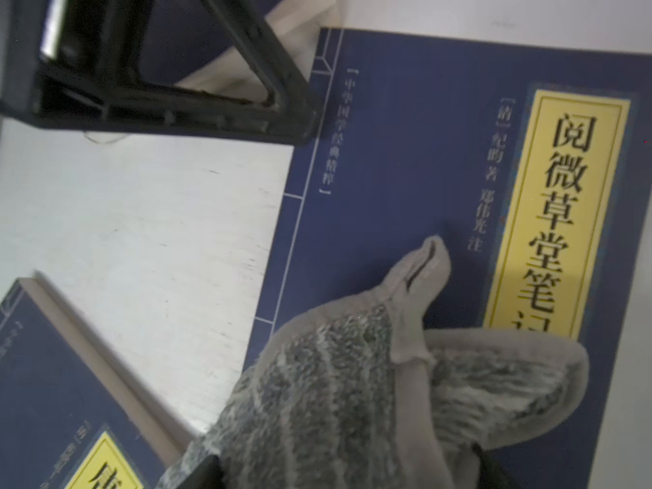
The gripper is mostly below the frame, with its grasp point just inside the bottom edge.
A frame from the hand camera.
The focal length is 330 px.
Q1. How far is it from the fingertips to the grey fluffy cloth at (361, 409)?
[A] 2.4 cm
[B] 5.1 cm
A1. [A]

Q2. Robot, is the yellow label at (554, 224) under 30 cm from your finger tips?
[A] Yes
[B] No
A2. [A]

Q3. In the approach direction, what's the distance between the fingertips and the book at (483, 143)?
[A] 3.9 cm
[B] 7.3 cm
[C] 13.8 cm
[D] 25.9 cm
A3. [B]

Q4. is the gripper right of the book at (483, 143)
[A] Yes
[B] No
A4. [B]

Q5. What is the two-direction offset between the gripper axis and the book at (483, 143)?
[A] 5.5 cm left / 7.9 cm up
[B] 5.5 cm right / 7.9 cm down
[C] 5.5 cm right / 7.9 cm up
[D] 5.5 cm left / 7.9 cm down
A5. [C]

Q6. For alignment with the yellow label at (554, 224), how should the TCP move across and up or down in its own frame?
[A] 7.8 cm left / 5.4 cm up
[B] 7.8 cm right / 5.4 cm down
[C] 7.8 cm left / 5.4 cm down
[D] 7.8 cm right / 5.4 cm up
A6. [D]

